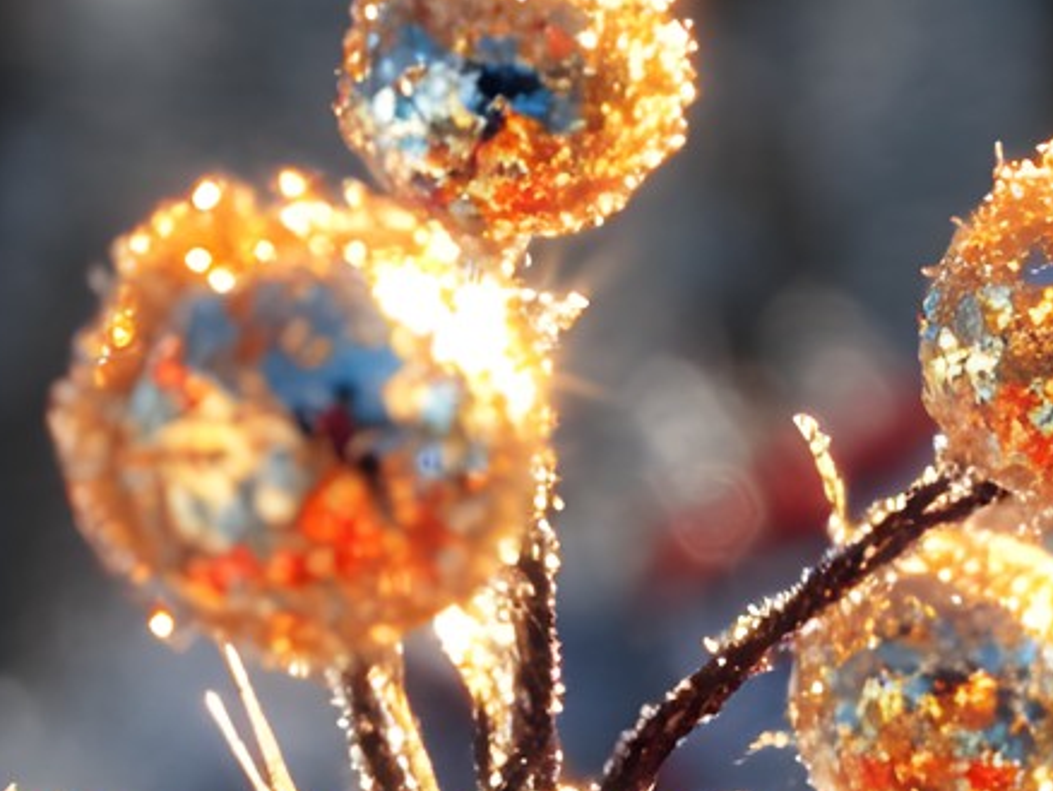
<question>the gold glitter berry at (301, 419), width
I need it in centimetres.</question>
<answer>Approximately 1.9 centimeters.</answer>
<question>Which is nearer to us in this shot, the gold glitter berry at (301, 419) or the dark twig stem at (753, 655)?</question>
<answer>The gold glitter berry.</answer>
